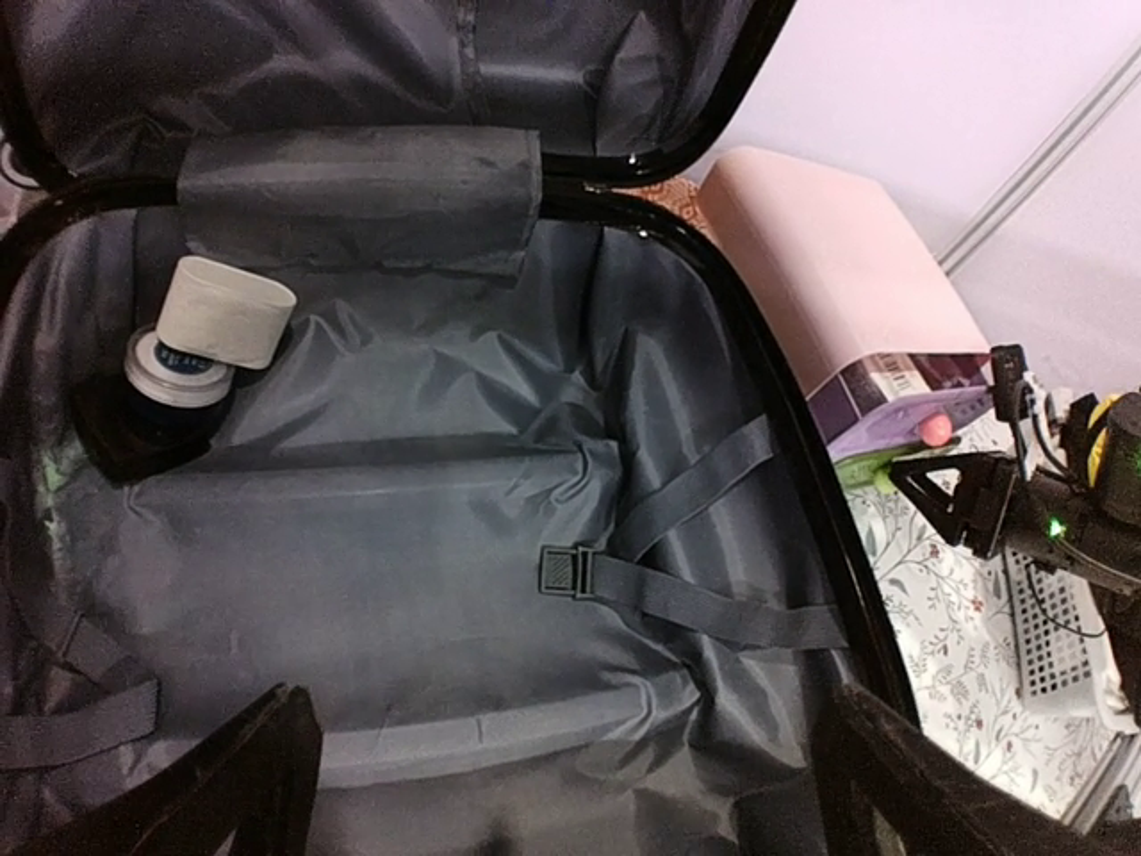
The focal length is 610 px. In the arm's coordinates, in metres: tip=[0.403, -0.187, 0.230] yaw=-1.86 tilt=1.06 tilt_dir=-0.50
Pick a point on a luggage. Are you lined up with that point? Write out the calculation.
Luggage: pixel (521, 509)
Where the gripper would land if lowered vertically: (416, 749)
Error right in the picture ~ 0.048 m
Error up in the picture ~ 0.135 m
Picture right, in the arm's axes = (cos(yaw), sin(yaw)) = (cos(-1.86), sin(-1.86)) = (-0.285, -0.958)
Picture up, in the arm's axes = (-sin(yaw), cos(yaw)) = (0.958, -0.285)
Move = error right * picture right + error up * picture up = 0.048 * (-0.285, -0.958) + 0.135 * (0.958, -0.285) = (0.116, -0.084) m
Goal = tip + move = (0.403, -0.187) + (0.116, -0.084) = (0.519, -0.271) m
Length of the move = sqrt(0.116**2 + (-0.084)**2) = 0.143 m
Lined up (within 0.02 m)? 0.143 >= 0.02, so no
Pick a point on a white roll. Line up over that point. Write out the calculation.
White roll: pixel (227, 312)
Where the gripper would land if lowered vertically: (416, 749)
Error right in the picture ~ -0.133 m
Error up in the picture ~ 0.194 m
Picture right, in the arm's axes = (cos(yaw), sin(yaw)) = (cos(-1.86), sin(-1.86)) = (-0.285, -0.958)
Picture up, in the arm's axes = (-sin(yaw), cos(yaw)) = (0.958, -0.285)
Move = error right * picture right + error up * picture up = -0.133 * (-0.285, -0.958) + 0.194 * (0.958, -0.285) = (0.224, 0.072) m
Goal = tip + move = (0.403, -0.187) + (0.224, 0.072) = (0.627, -0.115) m
Length of the move = sqrt(0.224**2 + 0.072**2) = 0.235 m
Lined up to begin with (within 0.02 m)? 0.235 >= 0.02, so no
